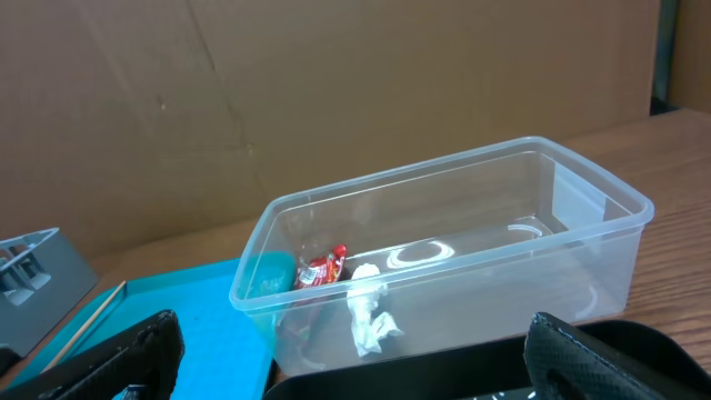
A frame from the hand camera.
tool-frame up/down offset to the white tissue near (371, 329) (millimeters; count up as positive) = -144
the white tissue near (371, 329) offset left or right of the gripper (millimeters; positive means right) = 14
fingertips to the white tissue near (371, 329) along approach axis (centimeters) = 14.7
